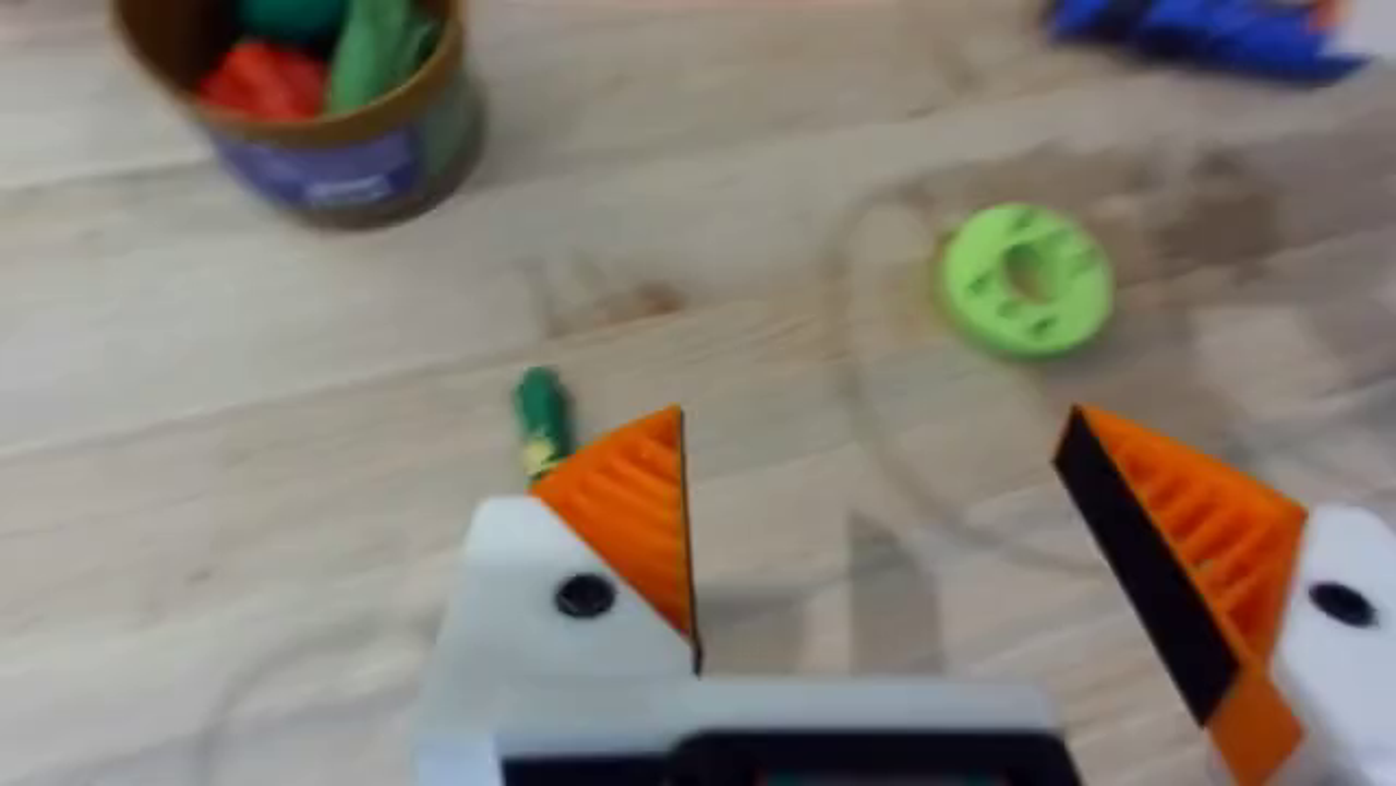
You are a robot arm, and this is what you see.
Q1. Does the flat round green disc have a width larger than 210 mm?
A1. no

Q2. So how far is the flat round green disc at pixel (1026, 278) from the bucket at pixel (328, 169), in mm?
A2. I'd say 360 mm.

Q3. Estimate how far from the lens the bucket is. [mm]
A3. 344 mm, roughly.

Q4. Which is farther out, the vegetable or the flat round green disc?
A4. The flat round green disc sits farther back.

